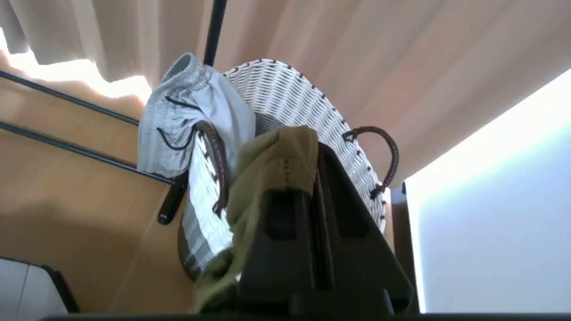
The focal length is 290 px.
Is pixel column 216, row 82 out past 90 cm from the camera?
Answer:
no
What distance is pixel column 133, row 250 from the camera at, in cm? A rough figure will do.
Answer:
roughly 68 cm
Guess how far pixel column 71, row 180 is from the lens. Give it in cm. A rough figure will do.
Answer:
roughly 72 cm
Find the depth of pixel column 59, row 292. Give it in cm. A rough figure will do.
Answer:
roughly 47 cm
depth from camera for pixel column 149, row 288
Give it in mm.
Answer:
roughly 657 mm
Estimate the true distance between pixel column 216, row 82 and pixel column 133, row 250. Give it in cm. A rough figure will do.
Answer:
roughly 49 cm
